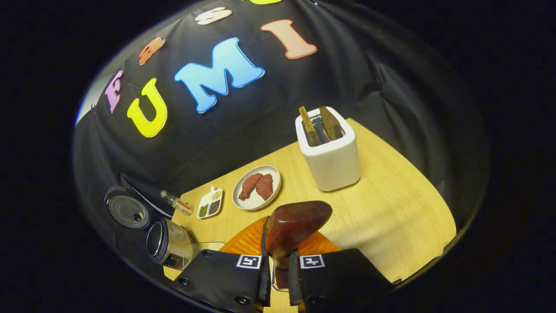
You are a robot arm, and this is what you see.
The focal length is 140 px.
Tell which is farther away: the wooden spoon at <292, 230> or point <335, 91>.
point <335, 91>
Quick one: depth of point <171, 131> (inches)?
about 22.0 in
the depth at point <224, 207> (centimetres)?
about 49.6 cm
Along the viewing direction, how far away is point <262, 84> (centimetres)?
about 50.0 cm
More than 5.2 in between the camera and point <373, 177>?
yes
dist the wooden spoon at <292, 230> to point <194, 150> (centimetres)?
about 73.2 cm
